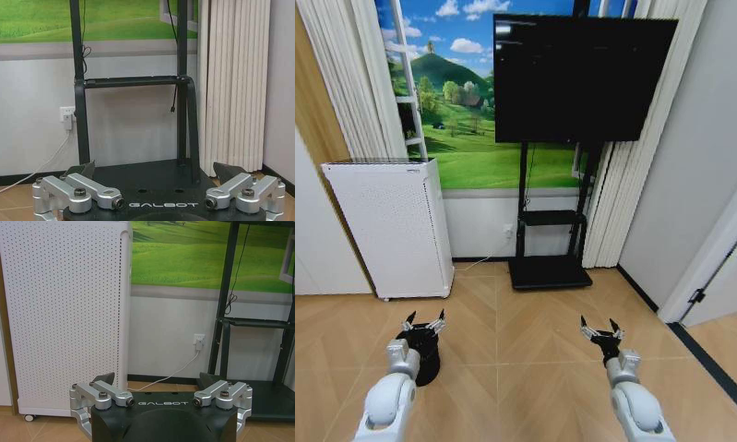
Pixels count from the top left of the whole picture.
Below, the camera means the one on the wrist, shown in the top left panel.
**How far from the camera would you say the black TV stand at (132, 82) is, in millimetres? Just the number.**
1103

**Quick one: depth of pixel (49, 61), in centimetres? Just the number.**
129.6

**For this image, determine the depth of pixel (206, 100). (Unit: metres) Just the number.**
1.341

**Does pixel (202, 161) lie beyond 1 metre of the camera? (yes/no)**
Yes.

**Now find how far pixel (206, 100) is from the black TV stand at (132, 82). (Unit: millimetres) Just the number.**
449

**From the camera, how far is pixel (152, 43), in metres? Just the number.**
1.366

